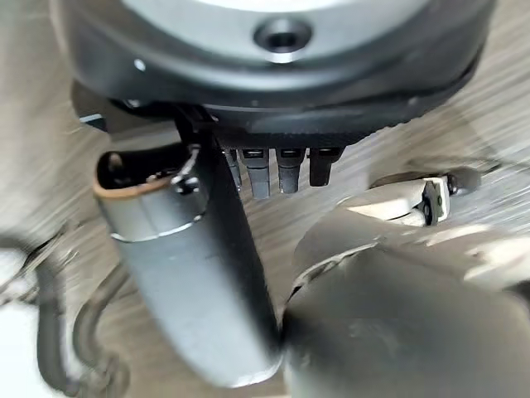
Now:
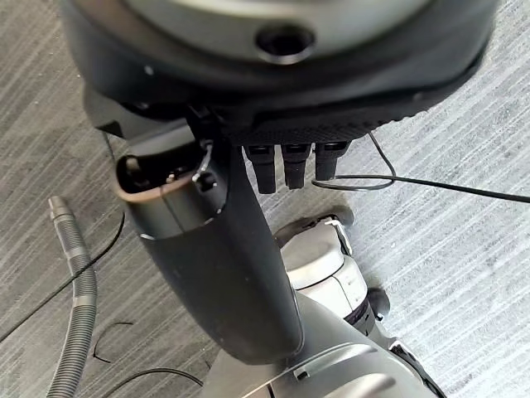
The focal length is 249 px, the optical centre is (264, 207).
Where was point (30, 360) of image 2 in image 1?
[91, 255]
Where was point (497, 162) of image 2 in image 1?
out of view
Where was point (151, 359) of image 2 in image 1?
hidden
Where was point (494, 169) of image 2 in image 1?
out of view
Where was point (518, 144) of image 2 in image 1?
out of view
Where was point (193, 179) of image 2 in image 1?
moved
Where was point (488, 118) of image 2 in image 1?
out of view
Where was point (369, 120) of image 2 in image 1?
on the gripper
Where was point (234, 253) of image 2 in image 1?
on the gripper
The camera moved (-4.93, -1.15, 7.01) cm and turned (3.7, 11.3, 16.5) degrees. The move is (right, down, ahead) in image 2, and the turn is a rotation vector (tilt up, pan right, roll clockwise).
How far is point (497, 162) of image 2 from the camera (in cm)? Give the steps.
In image 1: out of view, so can't triangulate
Depth ≈ 55.1 cm
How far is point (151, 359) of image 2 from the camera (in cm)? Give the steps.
In image 1: hidden, so can't triangulate
Depth ≈ 71.9 cm
